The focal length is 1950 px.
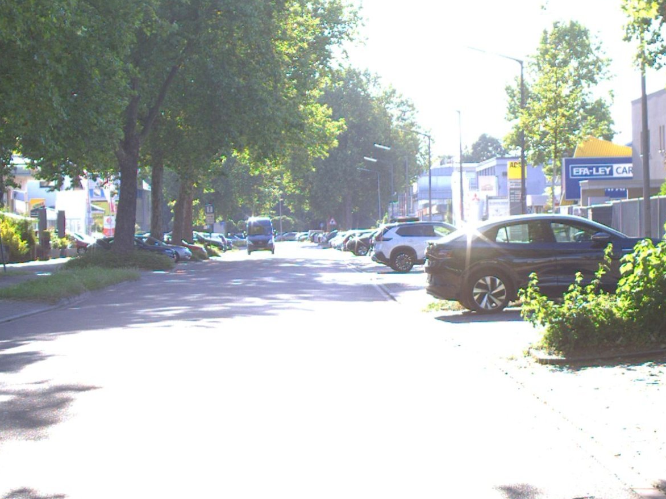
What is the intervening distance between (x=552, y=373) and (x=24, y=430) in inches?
261

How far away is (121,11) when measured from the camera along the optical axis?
5766 centimetres

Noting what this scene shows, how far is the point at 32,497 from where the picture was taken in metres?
10.5

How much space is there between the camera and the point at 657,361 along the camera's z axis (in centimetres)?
1933

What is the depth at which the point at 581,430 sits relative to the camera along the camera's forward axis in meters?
14.2

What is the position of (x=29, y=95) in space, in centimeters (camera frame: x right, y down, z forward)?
(-841, -426, 5403)

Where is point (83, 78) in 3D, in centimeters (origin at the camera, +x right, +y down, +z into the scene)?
(-767, -523, 5991)

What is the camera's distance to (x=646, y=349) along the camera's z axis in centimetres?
1971

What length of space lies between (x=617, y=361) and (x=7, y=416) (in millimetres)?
6923

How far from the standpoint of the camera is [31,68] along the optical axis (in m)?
54.6

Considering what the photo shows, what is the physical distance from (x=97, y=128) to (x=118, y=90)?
1.45 m

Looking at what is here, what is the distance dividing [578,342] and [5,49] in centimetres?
3337

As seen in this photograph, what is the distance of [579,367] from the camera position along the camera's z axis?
763 inches

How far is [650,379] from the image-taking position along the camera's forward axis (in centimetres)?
1737

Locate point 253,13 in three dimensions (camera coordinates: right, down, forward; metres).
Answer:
(-3.20, -9.38, 77.92)

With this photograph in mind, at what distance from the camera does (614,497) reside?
1059cm
